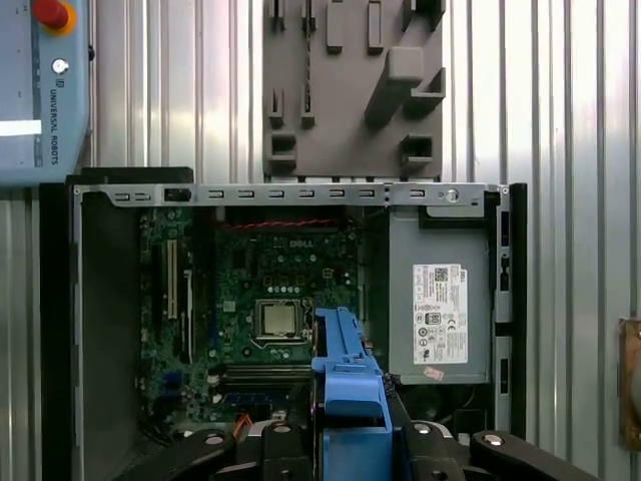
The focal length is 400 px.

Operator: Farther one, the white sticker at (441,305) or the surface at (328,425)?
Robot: The white sticker at (441,305).
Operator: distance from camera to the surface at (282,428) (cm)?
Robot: 11.2 cm.
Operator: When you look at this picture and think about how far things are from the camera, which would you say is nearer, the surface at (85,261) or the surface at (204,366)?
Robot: The surface at (85,261).
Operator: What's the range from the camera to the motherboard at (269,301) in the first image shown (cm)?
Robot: 44.0 cm.
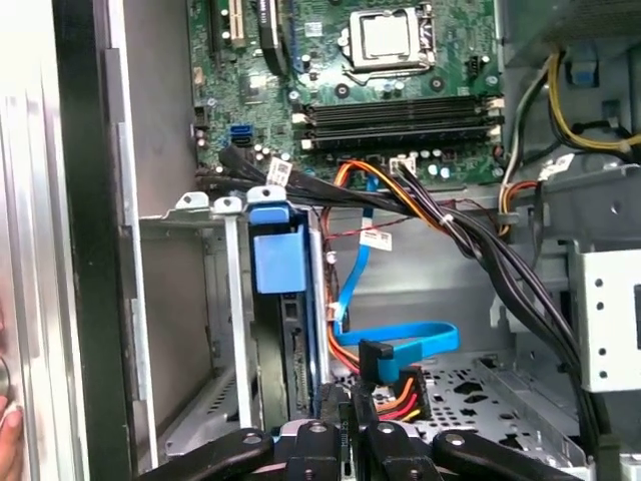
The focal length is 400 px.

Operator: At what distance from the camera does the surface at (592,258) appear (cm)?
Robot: 16.8 cm.
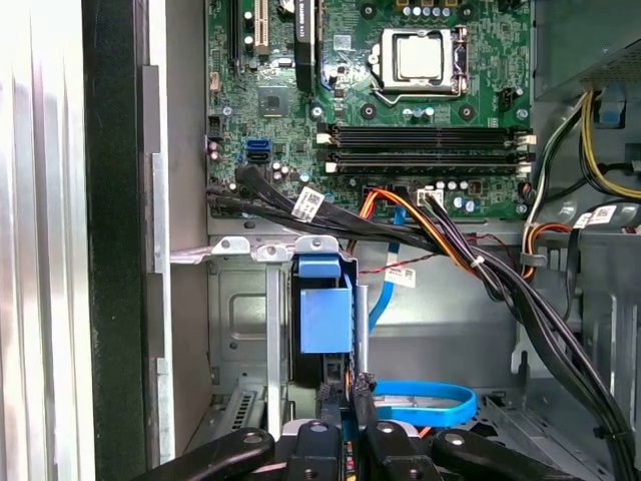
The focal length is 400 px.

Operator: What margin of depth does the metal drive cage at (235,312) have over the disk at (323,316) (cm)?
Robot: 15.3 cm.
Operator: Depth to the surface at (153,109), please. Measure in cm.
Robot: 14.4 cm.
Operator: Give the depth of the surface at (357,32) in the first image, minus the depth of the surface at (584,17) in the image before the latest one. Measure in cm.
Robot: 19.9 cm.
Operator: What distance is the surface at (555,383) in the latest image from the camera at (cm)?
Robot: 28.2 cm.
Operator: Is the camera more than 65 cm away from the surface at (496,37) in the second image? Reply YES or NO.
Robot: NO.
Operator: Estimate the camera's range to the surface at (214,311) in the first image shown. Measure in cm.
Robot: 43.8 cm.
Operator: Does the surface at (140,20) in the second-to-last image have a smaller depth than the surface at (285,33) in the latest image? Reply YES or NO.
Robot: YES.
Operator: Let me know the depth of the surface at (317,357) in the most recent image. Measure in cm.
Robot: 16.5 cm.
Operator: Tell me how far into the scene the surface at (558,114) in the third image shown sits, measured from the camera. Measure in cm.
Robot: 31.0 cm.
